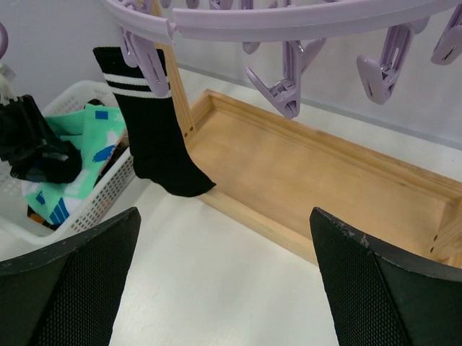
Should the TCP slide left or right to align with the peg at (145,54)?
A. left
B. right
A.
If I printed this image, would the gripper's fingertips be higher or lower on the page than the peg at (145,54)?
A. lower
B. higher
A.
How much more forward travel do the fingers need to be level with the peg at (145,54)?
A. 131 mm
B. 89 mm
A.
